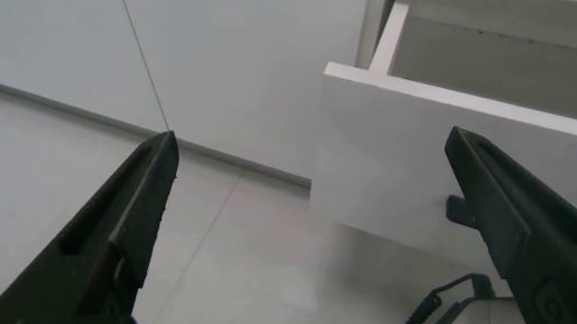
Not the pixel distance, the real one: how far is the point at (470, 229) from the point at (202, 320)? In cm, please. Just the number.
54.9
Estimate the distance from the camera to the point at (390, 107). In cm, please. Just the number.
28.7
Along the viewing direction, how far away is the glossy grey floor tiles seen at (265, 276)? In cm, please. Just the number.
76.3
